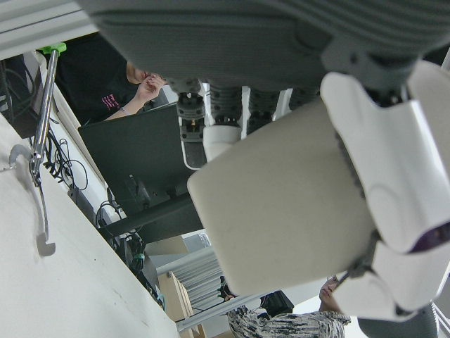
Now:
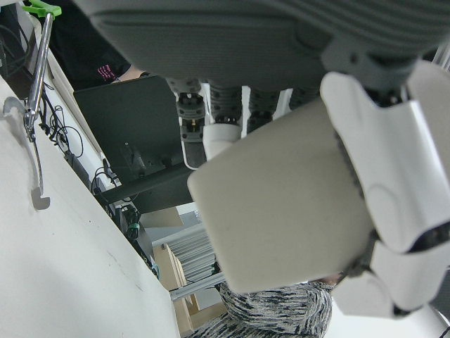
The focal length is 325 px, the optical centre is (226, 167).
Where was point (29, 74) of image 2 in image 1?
[35, 114]
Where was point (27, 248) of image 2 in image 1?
[32, 300]
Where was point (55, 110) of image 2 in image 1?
[60, 144]
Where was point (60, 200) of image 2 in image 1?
[65, 242]
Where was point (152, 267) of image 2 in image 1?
[157, 298]
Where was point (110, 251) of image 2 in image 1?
[115, 288]
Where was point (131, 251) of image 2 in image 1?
[136, 285]
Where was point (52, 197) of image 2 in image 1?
[57, 241]
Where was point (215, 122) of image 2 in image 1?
moved
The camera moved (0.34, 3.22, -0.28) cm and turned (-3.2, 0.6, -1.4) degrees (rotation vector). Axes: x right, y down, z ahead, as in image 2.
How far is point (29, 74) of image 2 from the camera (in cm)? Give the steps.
Match in image 1: (35, 114)
Lens distortion: small
Corrected for the turn = (35, 114) rotated by (3.2, -0.6, 1.4) degrees = (30, 90)
Shift in y = 90 - 74 = 16 px
Pixels from centre = 90 - 167 = -77 px
Depth = (focal length × move down - pixels from centre × move ahead) / shift = (325 × 3.22 - (-77) × (-0.28)) / 16 = (1046.5 - 21.56) / 16 = 1024.94 / 16 = 64.1 cm
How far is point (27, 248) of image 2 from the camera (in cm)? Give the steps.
Match in image 1: (32, 300)
Lens distortion: small
Corrected for the turn = (32, 300) rotated by (3.2, -0.6, 1.4) degrees = (28, 275)
Shift in y = 275 - 248 = 27 px
Pixels from centre = 275 - 167 = 108 px
Depth = (focal length × move down - pixels from centre × move ahead) / shift = (325 × 3.22 - 108 × (-0.28)) / 27 = (1046.5 - (-30.24)) / 27 = 1076.74 / 27 = 39.9 cm
